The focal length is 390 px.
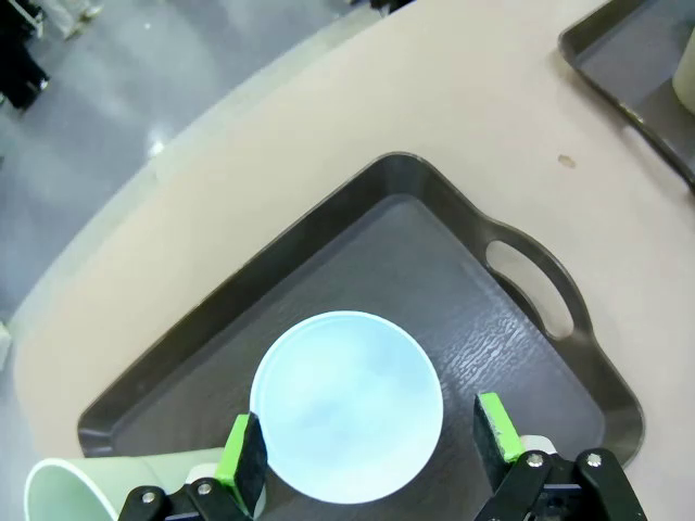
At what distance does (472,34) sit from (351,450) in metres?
0.380

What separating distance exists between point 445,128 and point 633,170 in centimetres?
17.1

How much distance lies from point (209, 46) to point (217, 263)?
1.816m

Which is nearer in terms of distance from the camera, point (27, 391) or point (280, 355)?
point (280, 355)

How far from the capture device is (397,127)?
32.1 cm

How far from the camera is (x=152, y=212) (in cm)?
35.4

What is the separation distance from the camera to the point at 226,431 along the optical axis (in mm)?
280

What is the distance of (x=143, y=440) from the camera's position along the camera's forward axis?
0.292 meters

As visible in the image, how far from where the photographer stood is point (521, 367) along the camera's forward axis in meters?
0.249

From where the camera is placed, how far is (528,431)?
0.775ft

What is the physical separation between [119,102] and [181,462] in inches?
83.57

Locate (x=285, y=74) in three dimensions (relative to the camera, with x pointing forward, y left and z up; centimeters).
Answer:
(148.8, 25.8, 79.7)

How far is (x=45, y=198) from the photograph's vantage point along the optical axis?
168.7 centimetres

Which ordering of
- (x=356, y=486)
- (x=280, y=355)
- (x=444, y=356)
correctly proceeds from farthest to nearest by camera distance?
(x=444, y=356) → (x=280, y=355) → (x=356, y=486)

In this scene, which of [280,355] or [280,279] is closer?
[280,355]

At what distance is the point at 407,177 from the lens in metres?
0.290

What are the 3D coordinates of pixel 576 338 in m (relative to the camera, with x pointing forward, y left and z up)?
(0.231, -0.153, -0.048)

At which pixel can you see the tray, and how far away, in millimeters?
(434, 272), 279 millimeters
